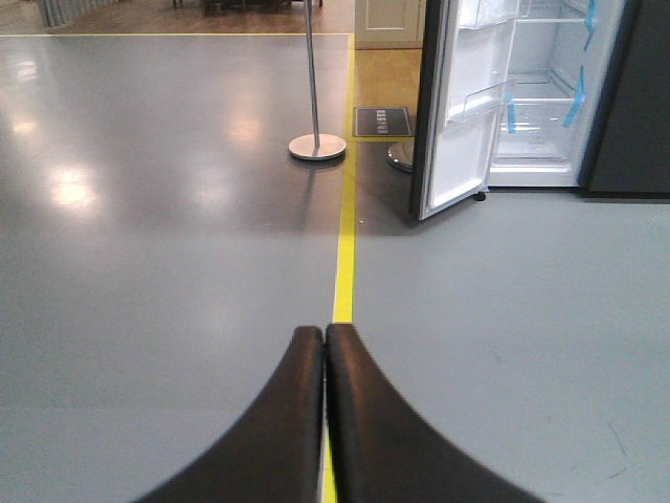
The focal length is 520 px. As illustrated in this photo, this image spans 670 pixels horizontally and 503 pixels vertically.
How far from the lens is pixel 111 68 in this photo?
3911 mm

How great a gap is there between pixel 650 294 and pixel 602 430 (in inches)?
21.94

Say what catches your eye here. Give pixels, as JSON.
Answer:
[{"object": "fridge", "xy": [544, 94]}]

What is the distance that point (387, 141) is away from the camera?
99.84 inches

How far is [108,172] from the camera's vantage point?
7.712 feet

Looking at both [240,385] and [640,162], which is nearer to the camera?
[240,385]

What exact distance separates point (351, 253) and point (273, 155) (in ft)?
2.953

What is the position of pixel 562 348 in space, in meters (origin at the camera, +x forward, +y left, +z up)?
(1.331, -0.612, -0.303)

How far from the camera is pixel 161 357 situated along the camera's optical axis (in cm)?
135.2

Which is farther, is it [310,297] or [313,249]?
[313,249]

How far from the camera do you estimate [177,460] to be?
43.18 inches

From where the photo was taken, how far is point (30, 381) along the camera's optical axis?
1.299 metres

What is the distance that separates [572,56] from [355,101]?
1328 millimetres

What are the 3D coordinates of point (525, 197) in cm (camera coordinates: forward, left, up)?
(199.9, -77.8, 12.3)

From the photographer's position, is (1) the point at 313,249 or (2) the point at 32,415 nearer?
(2) the point at 32,415

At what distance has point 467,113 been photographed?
64.08 inches

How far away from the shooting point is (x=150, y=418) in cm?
118.9

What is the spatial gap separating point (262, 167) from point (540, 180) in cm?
116.6
